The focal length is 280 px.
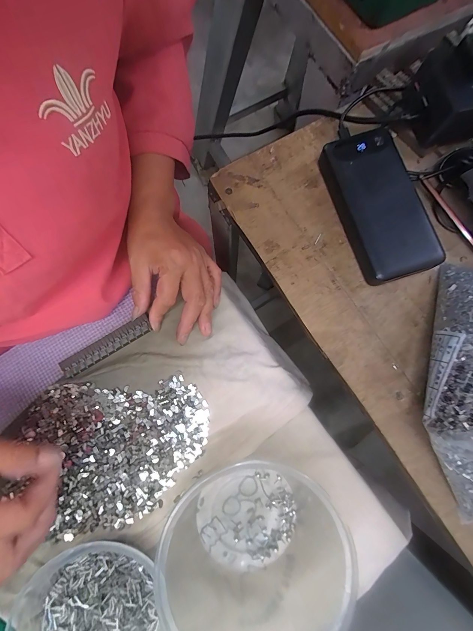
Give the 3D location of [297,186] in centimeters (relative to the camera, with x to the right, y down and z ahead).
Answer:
(6.7, -14.2, 30.7)

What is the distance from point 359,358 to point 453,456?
9.9 cm

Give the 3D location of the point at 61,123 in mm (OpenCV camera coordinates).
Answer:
(-104, -114, 164)

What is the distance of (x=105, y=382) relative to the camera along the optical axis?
0.285m

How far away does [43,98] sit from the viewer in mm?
153

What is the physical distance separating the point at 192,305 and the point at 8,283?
0.142 meters

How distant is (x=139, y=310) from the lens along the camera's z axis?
0.286m

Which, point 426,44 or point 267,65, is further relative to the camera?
point 267,65

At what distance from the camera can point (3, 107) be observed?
143mm

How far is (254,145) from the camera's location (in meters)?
1.107

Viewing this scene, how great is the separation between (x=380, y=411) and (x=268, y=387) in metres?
0.107

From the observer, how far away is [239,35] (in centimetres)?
60.7

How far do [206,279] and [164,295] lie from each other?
0.047 meters

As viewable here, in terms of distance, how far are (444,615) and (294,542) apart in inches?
12.34

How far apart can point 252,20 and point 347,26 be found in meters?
0.302

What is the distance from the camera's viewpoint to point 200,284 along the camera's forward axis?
28.0 cm

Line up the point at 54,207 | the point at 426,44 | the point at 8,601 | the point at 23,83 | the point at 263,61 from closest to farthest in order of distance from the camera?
the point at 23,83 → the point at 54,207 → the point at 8,601 → the point at 426,44 → the point at 263,61

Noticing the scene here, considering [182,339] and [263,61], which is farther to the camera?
[263,61]

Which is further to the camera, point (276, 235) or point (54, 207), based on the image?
point (276, 235)

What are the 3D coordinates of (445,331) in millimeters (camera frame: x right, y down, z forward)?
(182, 14, 242)

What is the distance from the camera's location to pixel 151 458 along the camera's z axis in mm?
263

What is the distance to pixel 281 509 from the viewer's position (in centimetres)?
27.5

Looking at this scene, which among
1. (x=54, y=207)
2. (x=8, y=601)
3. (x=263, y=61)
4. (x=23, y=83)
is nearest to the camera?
(x=23, y=83)
